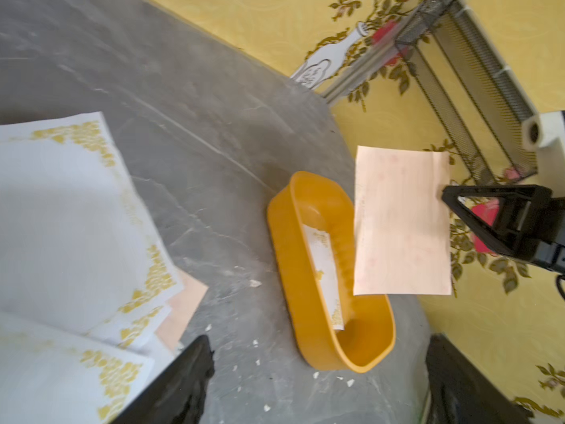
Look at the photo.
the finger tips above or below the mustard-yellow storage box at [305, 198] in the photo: below
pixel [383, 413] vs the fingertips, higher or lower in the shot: lower
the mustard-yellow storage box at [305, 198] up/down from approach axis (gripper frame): 11cm down
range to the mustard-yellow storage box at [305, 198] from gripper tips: 34cm
